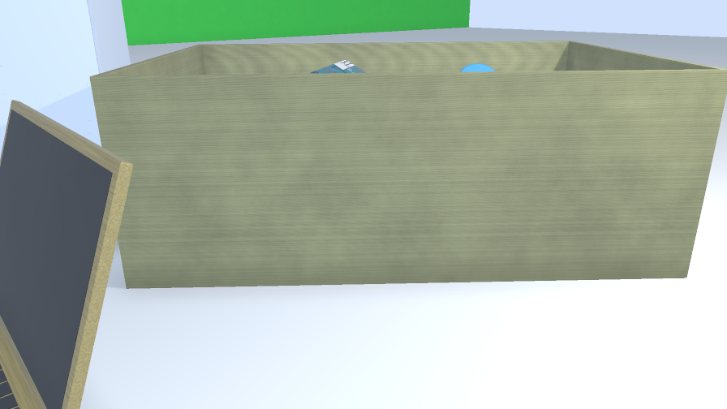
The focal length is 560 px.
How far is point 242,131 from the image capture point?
1.745 ft

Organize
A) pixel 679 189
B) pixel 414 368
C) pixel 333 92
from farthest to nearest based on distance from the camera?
pixel 679 189
pixel 333 92
pixel 414 368

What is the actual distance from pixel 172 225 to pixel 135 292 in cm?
8.5

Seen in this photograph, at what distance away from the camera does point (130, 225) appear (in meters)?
0.562

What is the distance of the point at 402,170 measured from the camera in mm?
549

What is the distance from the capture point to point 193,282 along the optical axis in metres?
0.586

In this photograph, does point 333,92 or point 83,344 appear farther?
point 333,92

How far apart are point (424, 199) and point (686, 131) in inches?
10.35

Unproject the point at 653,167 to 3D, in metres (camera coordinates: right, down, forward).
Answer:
(0.290, -0.037, 0.555)

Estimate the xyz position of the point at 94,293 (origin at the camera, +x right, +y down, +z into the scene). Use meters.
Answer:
(-0.170, 0.056, 0.351)

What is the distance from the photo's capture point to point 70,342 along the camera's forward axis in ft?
1.202

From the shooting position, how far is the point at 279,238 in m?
0.571

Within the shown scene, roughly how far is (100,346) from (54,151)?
0.573 ft

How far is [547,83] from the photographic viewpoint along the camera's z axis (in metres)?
0.524

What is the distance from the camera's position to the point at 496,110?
1.744ft

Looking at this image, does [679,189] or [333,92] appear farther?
[679,189]

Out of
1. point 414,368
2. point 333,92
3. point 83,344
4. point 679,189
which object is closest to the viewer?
point 83,344

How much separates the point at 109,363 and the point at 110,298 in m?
0.118

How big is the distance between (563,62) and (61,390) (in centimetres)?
83.1

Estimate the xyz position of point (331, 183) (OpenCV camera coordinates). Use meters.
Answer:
(-0.032, -0.021, 0.552)

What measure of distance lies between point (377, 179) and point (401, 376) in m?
0.194

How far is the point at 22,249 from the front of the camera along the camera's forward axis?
47.2 centimetres
